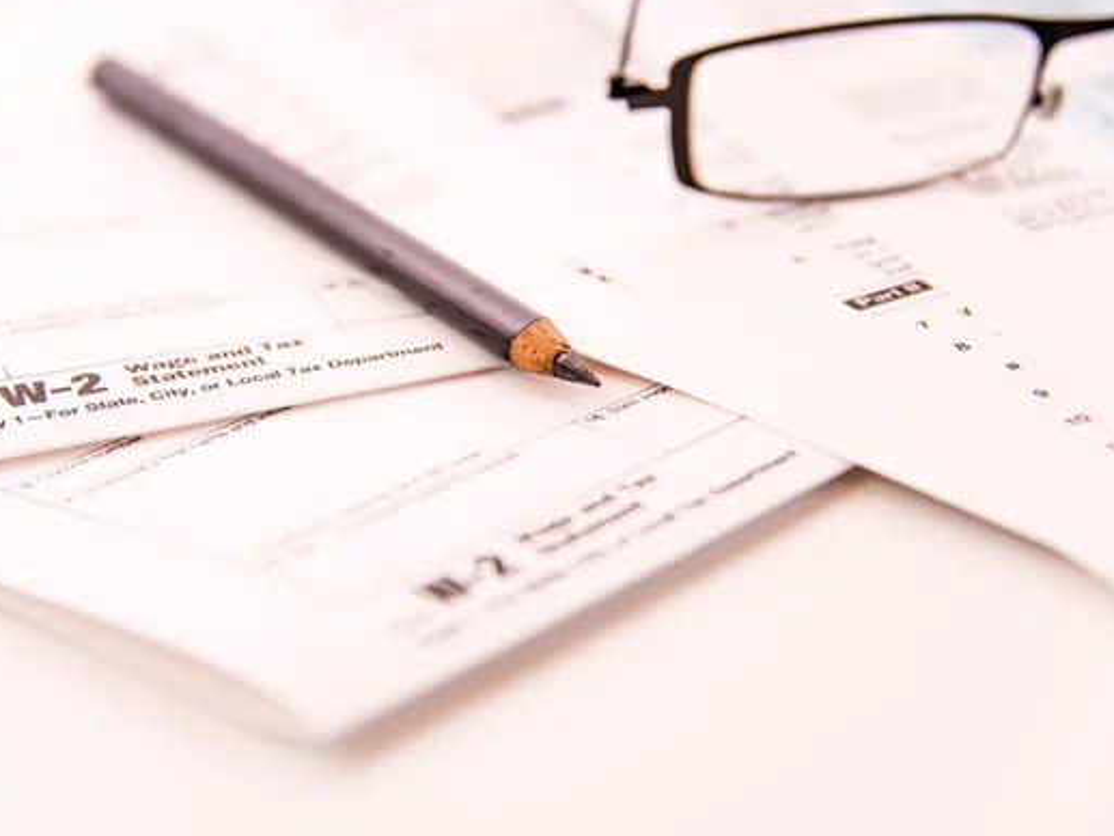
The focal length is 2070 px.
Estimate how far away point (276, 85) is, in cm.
31.5
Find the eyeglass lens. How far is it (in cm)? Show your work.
Location: (860, 106)
Endpoints: (692, 136), (1037, 72)
Apparent size = √((1037 − 692)² + (136 − 72)²) = 351 px
True size ≈ 5.2 cm
Distance = focal length × true size ÷ apparent size = 2070 × 5.2 ÷ 351 = 30.7 cm
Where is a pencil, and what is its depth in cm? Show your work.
Location: (352, 227)
Endpoints: (93, 67), (597, 382)
Apparent size = √((597 − 93)² + (382 − 67)²) = 594 px
True size ≈ 7.7 cm
Distance = focal length × true size ÷ apparent size = 2070 × 7.7 ÷ 594 = 26.8 cm
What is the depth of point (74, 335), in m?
0.253
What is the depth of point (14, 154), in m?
0.297
